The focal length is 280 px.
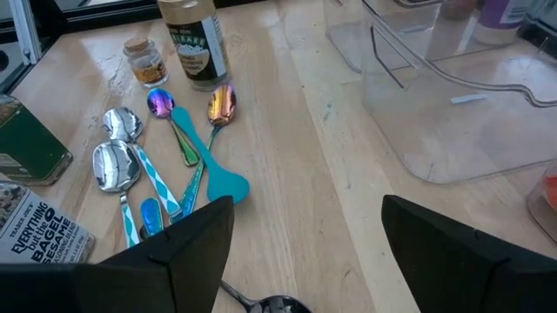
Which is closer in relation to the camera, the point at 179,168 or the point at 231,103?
the point at 179,168

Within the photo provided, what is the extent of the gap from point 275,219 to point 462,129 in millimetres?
199

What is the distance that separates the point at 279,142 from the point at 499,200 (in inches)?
7.68

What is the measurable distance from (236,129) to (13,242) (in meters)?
0.199

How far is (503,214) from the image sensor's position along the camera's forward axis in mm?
213

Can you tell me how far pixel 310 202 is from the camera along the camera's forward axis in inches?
9.41

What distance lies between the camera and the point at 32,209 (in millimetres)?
181

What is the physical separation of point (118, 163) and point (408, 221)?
0.869 feet

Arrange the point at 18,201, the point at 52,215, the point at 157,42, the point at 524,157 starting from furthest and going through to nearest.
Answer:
the point at 157,42
the point at 524,157
the point at 52,215
the point at 18,201

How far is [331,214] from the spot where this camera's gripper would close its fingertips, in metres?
0.127

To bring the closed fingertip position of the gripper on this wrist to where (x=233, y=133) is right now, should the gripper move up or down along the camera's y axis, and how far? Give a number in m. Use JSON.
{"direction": "up", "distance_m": 0.045}

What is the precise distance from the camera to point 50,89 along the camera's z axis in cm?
40.8

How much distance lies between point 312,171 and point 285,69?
7.12 inches

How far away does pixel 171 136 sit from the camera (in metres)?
0.313

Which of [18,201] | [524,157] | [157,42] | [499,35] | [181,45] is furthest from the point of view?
[157,42]

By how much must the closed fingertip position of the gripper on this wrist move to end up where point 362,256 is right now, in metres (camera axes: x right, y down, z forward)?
(0.049, 0.054, 0.095)

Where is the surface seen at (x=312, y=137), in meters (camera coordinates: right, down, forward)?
(0.034, -0.021, 0.289)

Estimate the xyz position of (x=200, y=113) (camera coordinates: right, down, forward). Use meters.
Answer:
(-0.095, -0.053, 0.335)

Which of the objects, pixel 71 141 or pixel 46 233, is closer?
pixel 46 233

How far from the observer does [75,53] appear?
0.480m

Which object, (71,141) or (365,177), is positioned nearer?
(365,177)

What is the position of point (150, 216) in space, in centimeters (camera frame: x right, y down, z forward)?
(-11.1, 5.0, 23.9)

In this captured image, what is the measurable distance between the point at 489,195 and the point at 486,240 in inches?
7.80

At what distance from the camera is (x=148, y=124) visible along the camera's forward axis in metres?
0.332

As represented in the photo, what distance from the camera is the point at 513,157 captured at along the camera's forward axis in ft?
0.806

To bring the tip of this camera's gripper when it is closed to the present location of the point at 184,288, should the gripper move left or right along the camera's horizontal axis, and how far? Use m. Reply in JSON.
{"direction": "left", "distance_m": 0.033}

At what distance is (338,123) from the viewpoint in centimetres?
29.9
